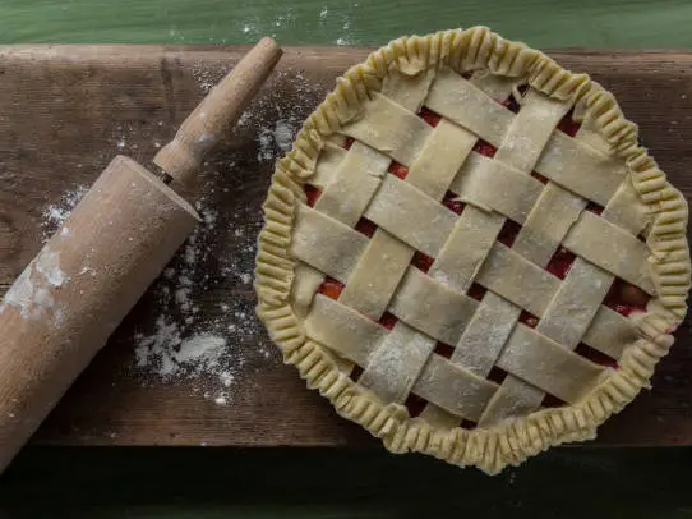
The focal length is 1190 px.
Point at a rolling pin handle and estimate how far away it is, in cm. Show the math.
Position in the image: (217, 114)
Edges: (167, 174), (275, 42)
Size in the image = sqrt((275 - 167)^2 + (174 - 42)^2) = 171 px
Real size: about 10.0 cm
Distance from the camera = focal length * real size / size in the image = 1190 * 10.0 / 171 = 69.6 cm
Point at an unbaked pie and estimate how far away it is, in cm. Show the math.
Position in the image: (470, 249)
Edges: (328, 96), (619, 407)
Size in the image = sqrt((619 - 328)^2 + (407 - 96)^2) = 426 px
Real size: about 24.7 cm
Distance from the camera = focal length * real size / size in the image = 1190 * 24.7 / 426 = 69.0 cm
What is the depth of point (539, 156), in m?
0.685
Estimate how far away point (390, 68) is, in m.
0.694
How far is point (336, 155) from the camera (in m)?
0.695
